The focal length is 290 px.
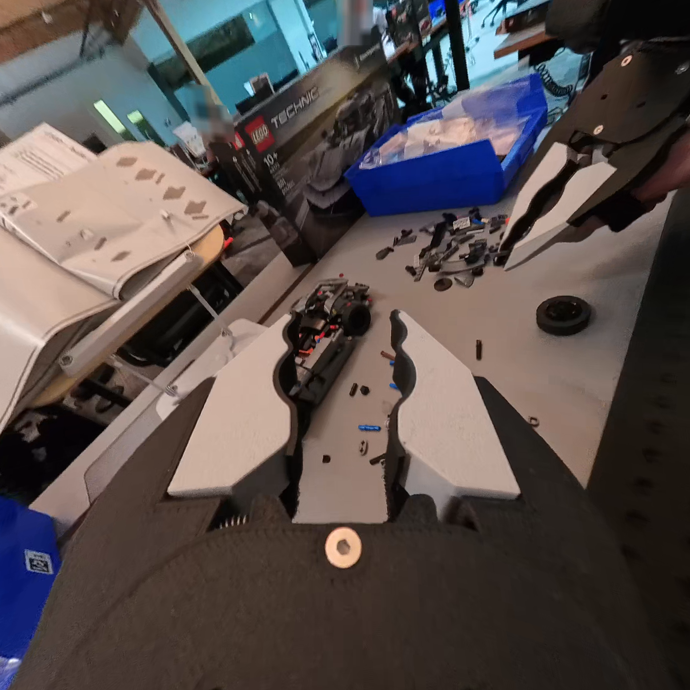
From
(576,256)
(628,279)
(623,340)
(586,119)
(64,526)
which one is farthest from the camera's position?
(64,526)

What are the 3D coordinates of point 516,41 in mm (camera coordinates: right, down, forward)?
(699, -1236, 1189)

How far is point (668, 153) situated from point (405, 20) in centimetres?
330.9

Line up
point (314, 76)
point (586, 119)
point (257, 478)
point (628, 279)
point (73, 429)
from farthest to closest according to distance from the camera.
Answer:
1. point (73, 429)
2. point (314, 76)
3. point (628, 279)
4. point (586, 119)
5. point (257, 478)

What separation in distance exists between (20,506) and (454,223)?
2.578ft

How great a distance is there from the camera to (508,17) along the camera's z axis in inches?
49.70

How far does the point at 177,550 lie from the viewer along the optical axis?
0.052 meters

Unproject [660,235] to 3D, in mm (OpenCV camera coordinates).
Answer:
(329, -114, 305)

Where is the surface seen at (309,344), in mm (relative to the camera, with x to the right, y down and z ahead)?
(-50, 0, 407)

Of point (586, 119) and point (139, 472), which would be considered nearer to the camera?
point (139, 472)

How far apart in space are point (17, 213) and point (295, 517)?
49.8cm

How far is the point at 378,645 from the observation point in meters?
0.040

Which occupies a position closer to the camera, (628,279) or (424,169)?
(628,279)

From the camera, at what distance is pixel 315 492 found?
0.294 m

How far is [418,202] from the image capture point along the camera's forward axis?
0.543 meters

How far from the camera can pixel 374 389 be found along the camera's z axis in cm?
34.2

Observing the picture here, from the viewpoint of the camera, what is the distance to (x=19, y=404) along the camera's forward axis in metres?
0.326

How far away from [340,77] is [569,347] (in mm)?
602

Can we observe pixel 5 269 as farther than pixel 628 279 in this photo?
Yes

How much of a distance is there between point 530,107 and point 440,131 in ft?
0.583

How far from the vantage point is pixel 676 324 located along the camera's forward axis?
228mm

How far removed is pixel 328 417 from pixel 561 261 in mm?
328

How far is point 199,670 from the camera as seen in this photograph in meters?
0.038
